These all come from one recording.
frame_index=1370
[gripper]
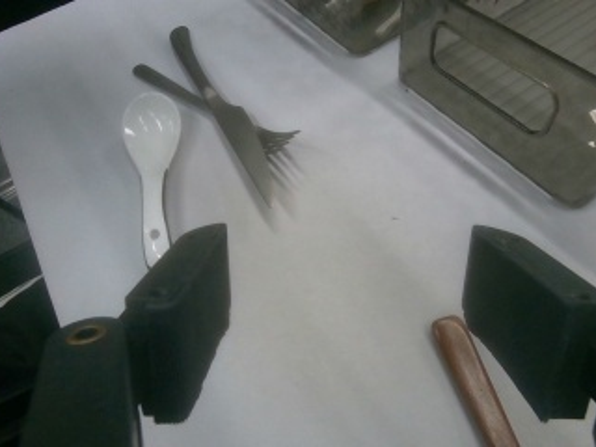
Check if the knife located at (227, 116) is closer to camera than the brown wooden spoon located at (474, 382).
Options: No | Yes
No
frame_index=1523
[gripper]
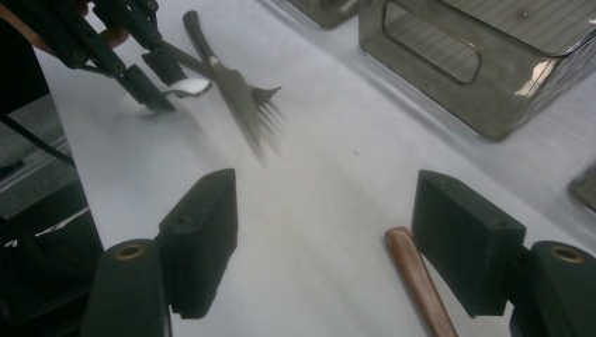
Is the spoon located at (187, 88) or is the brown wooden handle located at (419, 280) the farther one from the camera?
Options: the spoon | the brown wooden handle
the spoon
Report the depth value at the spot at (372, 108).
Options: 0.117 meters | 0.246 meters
0.246 meters
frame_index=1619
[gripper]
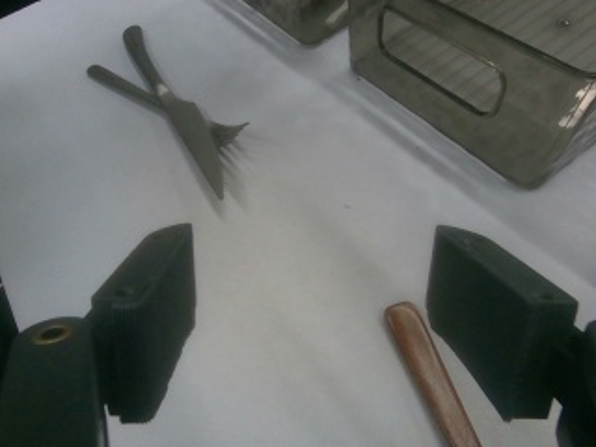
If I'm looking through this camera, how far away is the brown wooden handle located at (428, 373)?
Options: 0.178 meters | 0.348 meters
0.178 meters
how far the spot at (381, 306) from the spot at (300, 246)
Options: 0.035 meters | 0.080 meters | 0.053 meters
0.053 meters
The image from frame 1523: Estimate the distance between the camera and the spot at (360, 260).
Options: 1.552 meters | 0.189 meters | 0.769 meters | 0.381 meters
0.189 meters
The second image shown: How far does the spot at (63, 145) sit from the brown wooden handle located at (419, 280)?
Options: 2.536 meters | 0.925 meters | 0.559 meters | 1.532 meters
1.532 meters
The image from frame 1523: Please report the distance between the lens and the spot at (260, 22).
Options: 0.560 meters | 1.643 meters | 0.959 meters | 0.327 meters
0.327 meters
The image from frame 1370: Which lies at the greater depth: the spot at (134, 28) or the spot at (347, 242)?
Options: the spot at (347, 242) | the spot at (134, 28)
the spot at (134, 28)
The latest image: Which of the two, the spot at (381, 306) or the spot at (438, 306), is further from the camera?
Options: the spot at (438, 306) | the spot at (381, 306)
the spot at (381, 306)
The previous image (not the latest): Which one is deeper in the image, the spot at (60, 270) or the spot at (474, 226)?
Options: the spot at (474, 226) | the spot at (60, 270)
the spot at (60, 270)
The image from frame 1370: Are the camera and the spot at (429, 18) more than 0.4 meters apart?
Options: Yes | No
No
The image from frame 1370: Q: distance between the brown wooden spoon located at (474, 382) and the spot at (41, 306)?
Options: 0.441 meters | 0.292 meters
0.292 meters
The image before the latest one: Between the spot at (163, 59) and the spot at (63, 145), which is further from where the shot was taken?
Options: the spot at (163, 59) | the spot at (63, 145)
the spot at (63, 145)
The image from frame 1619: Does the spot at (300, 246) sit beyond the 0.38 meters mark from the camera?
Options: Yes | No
No
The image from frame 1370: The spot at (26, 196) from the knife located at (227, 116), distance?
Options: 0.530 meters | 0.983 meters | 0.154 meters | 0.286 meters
0.154 meters
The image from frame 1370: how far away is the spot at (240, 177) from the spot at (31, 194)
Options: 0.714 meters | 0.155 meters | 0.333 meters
0.155 meters
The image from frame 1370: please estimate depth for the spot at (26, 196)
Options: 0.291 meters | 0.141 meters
0.291 meters
